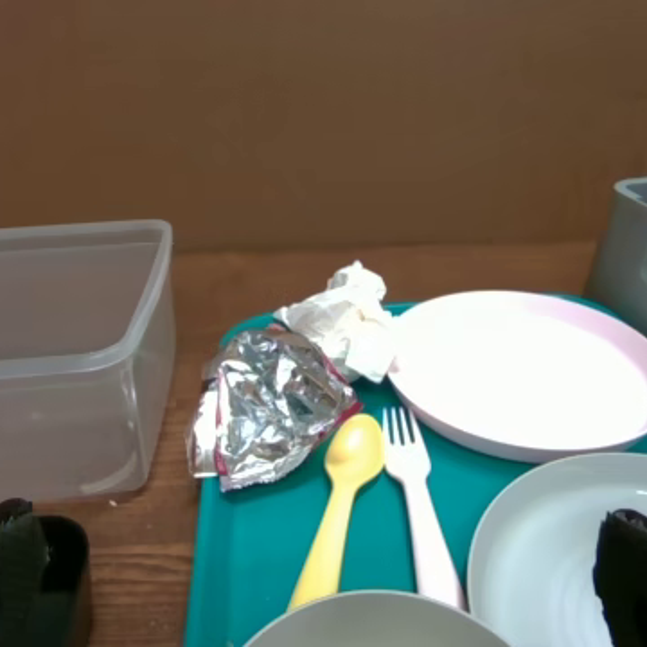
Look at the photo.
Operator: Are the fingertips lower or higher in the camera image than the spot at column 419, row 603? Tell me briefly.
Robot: The fingertips are higher in the camera image.
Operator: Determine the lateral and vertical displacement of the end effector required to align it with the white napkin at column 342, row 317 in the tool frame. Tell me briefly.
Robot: The gripper should go 1.3cm to the right and 9.0cm down.
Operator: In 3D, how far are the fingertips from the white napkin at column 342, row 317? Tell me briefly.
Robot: 28.6cm from the fingertips.
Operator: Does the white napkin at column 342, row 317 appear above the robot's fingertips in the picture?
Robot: Yes.
